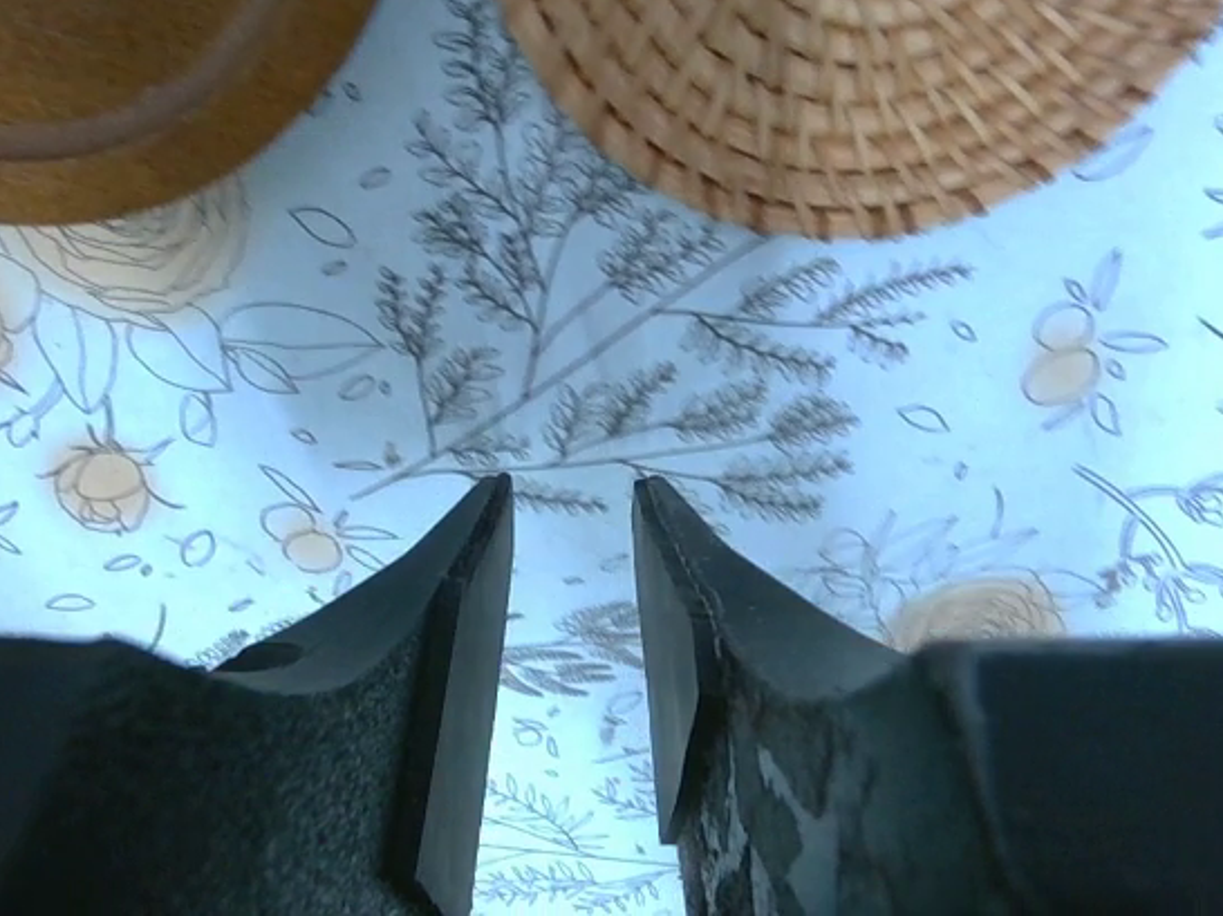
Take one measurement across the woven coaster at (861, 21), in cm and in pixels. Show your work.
Real size ≈ 9.4 cm
Opposite edges: (518, 40), (1201, 40)
Size in the image = 1201 − 518 = 683 px
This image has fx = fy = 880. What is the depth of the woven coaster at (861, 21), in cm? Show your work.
Depth = focal length × real size / size in the image = 880 × 9.4 / 683 = 12.1 cm
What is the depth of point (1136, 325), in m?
0.15
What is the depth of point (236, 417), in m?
0.15
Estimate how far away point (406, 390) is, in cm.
14.8
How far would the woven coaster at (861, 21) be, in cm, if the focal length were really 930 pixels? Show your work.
Depth = focal length × real size / size in the image = 930 × 9.4 / 683 = 12.8 cm
